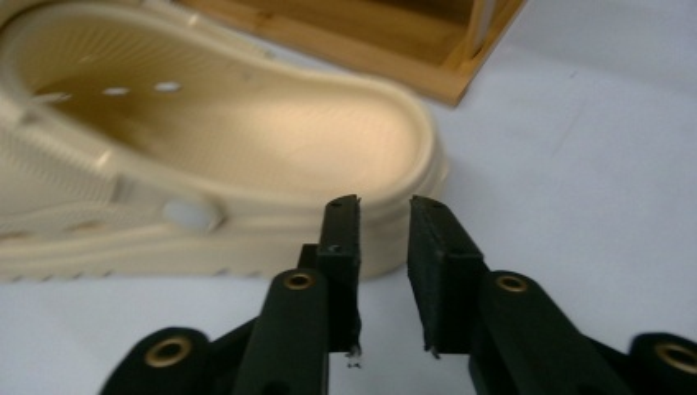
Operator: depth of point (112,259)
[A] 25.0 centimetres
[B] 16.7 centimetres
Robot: B
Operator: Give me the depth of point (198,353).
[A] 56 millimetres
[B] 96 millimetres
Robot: A
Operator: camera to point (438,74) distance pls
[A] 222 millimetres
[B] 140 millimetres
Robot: A
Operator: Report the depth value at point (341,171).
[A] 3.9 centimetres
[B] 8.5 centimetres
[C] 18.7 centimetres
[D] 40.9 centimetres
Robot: C
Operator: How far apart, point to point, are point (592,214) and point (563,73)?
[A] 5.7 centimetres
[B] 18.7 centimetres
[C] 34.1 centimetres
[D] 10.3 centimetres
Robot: D
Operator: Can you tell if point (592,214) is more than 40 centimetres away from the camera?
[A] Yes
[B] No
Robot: B
